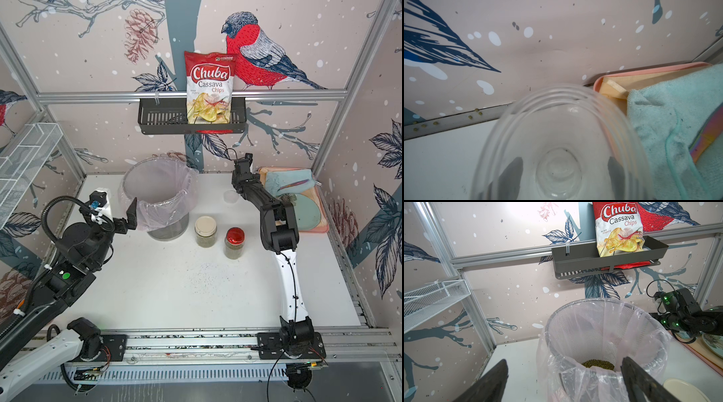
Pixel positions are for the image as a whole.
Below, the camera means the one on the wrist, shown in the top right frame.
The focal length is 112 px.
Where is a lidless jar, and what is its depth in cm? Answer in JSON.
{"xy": [559, 147], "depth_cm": 15.7}
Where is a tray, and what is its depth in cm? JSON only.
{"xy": [650, 71], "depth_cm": 20.8}
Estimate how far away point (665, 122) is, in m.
0.14
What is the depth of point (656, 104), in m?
0.16
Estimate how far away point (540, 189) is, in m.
0.13
